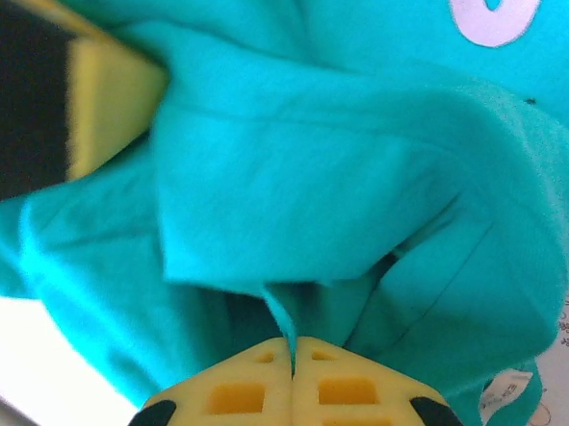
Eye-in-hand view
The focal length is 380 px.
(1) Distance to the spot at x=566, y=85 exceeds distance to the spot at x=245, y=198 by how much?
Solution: 3.0 centimetres
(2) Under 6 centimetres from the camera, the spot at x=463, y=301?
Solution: no
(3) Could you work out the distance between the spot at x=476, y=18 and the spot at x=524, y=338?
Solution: 10.5 centimetres
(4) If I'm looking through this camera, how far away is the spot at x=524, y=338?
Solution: 9.4 centimetres
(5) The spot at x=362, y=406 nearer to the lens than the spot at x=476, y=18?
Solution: yes
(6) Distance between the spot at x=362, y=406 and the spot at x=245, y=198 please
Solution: 5.4 centimetres
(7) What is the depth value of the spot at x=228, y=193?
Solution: 9.6 centimetres
